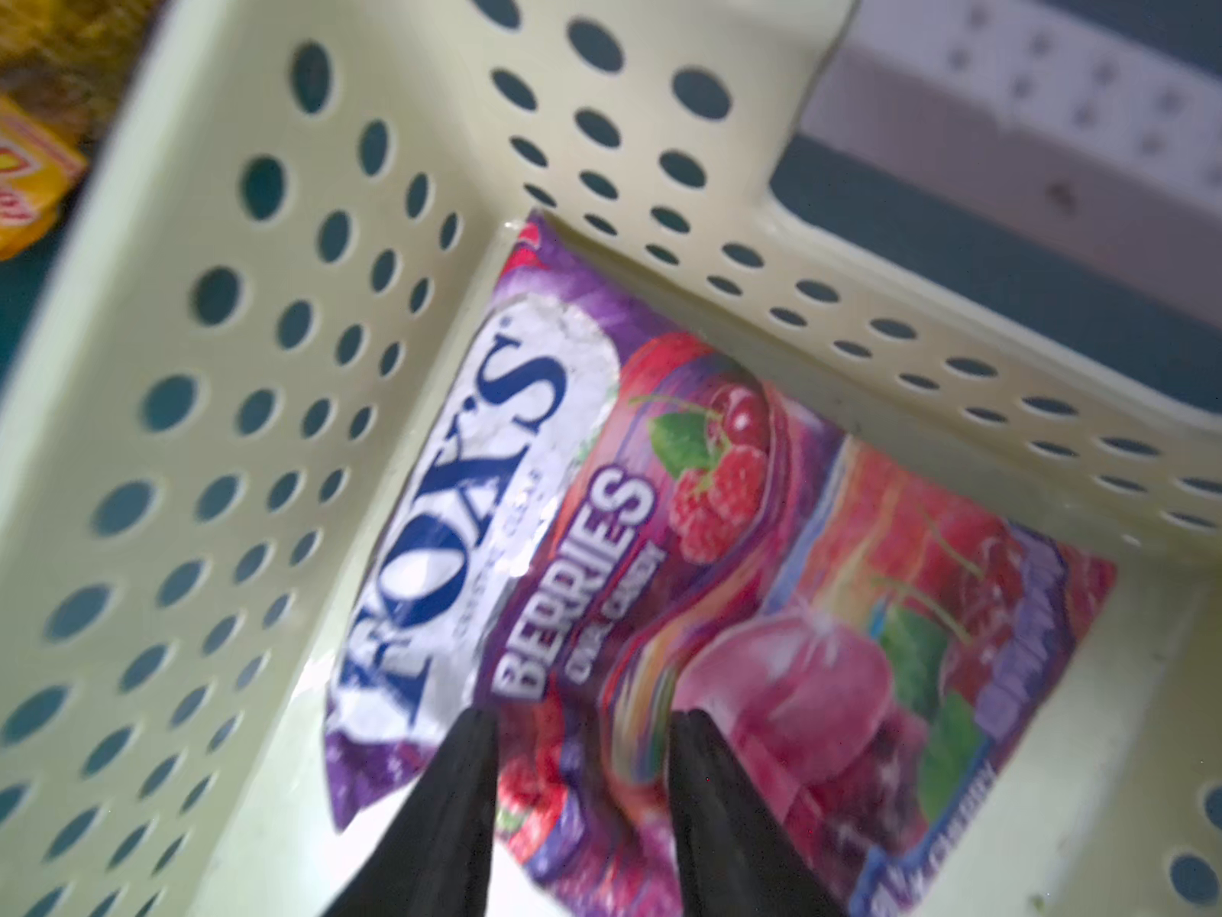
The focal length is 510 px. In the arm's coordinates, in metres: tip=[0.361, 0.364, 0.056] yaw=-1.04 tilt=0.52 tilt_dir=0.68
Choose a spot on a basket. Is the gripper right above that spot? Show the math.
Basket: at (85, 766)
Spot straight below the gripper: (576, 738)
Error right in the picture ≈ -0.081 m
Error up in the picture ≈ -0.001 m
Picture right, in the arm's axes = (cos(yaw), sin(yaw)) = (cos(-1.04), sin(-1.04)) = (0.506, -0.862)
Picture up, in the arm's axes = (-sin(yaw), cos(yaw)) = (0.862, 0.506)
Move = error right * picture right + error up * picture up = -0.081 * (0.506, -0.862) + (-0.001) * (0.862, 0.506) = (-0.042, 0.069) m
New position = tip + move = (0.361, 0.364) + (-0.042, 0.069) = (0.319, 0.433) m
Length of the move = sqrt((-0.042)^2 + 0.069^2) = 0.081 m
Lined up (within 0.02 m)? 0.081 >= 0.02, so no
